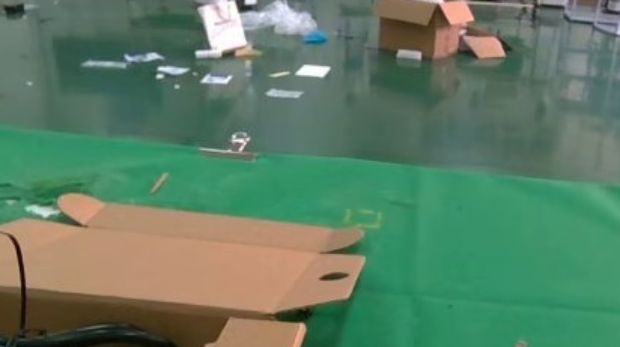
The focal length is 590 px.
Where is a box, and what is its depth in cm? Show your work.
Position in the image: (422, 26)
Edge pixels: (380, 24), (461, 31)
Size in the image = sqrt((461 - 380)**2 + (31 - 24)**2) = 81 px
Physical size ~ 56.8 cm
Distance from the camera = focal length * physical size / size in the image = 590 * 56.8 / 81 = 413.7 cm
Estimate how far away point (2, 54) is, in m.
3.529
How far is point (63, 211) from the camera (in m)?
0.584
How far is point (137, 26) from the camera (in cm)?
431.5
